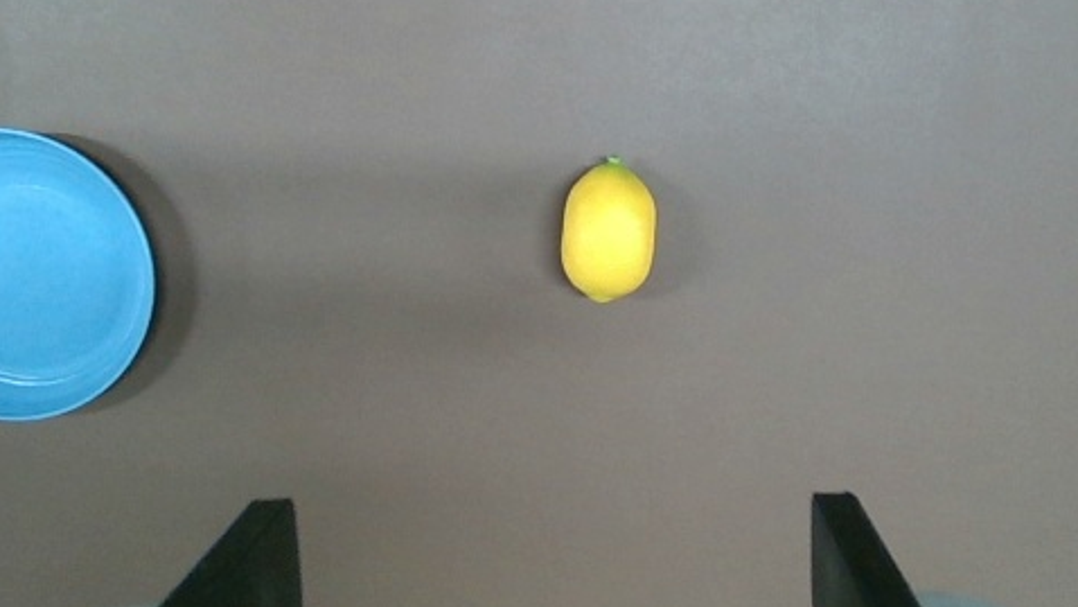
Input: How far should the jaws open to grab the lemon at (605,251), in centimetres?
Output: 5.6 cm
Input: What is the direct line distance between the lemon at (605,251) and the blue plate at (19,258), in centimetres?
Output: 40.4 cm
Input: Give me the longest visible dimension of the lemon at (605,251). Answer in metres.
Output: 0.090 m
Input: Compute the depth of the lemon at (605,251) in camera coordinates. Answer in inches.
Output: 21.2 in
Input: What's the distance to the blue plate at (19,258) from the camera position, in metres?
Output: 0.589 m
